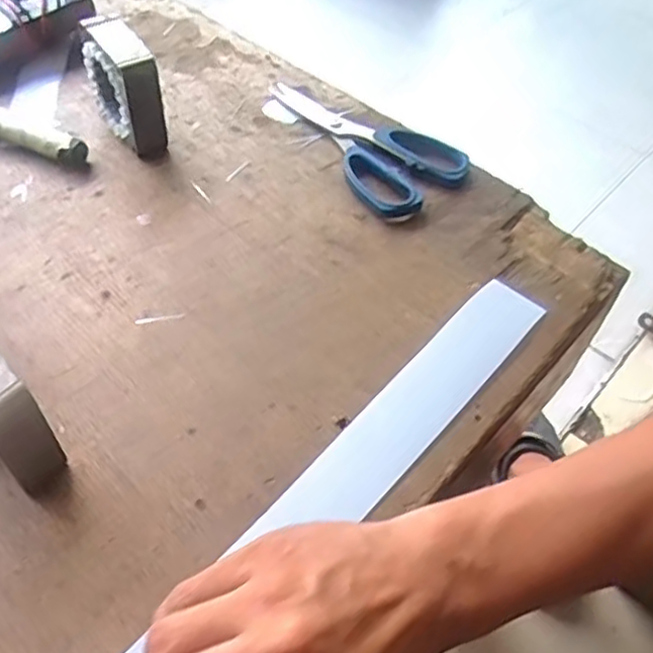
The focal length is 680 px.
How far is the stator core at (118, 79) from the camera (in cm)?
49.0
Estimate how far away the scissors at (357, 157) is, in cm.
52.6
